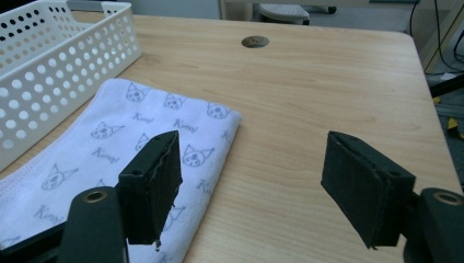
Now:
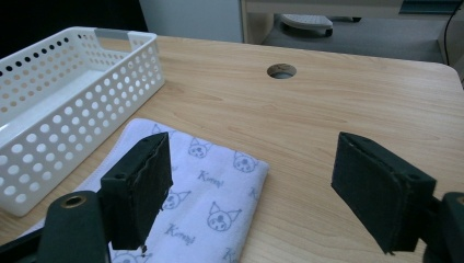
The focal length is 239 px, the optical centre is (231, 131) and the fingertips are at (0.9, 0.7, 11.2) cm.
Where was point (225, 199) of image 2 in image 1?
[199, 141]
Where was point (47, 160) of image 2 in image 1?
[20, 119]
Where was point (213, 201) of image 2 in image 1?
[188, 144]
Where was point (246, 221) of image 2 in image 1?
[219, 159]
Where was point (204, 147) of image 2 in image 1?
[179, 100]
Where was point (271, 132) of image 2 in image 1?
[245, 91]
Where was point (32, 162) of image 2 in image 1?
[4, 119]
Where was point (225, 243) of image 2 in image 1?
[199, 176]
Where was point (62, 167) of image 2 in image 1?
[37, 126]
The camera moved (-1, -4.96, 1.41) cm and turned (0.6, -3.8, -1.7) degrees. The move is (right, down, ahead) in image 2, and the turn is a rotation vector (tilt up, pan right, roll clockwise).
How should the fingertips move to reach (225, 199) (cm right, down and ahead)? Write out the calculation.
Match in image 1: (199, 141)
Lens distortion: small
Without the rotation = (199, 141) rotated by (-0.6, 3.8, 1.7) degrees = (215, 143)
Disparity in y = 143 − 199 = -56 px
Pixels from centre = 143 − 131 = 12 px
Depth = (focal length × move down − pixels from centre × move ahead) ÷ disparity = (239 × (-4.96) − 12 × 1.41) ÷ (-56) = (-1185.44 − 16.92) ÷ (-56) = -1202.36 ÷ (-56) = 21.5 cm
Right of the camera = (x − centre x) × depth ÷ focal length = (225 − 231) × 21.5 ÷ 239 = -0.5 cm
Down from the camera = (y − centre y) × depth ÷ focal length = (199 − 131) × 21.5 ÷ 239 = 6.1 cm
Offset = (right, down, depth) − fingertips = (-0.5, 6.1, 21.5) − (0.9, 0.7, 11.2) = (-1.4, 5.4, 10.3) cm
Would the fingertips close on that exact spot? no
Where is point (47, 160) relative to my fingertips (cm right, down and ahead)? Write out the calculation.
Match in image 1: (20, 119)
Lens distortion: small
Without the rotation = (20, 119) rotated by (-0.6, 3.8, 1.7) degrees = (47, 116)
Disparity in y = 116 − 160 = -44 px
Pixels from centre = 116 − 131 = -15 px
Depth = (focal length × move down − pixels from centre × move ahead) ÷ disparity = (239 × (-4.96) − (-15) × 1.41) ÷ (-44) = (-1185.44 − (-21.15)) ÷ (-44) = -1164.29 ÷ (-44) = 26.5 cm
Right of the camera ≈ -20.6 cm
Down from the camera ≈ 3.3 cm
Offset = (right, down, depth) − fingertips = (-20.6, 3.3, 26.5) − (0.9, 0.7, 11.2) = (-21.5, 2.6, 15.3) cm
Would the fingertips close on that exact spot? no
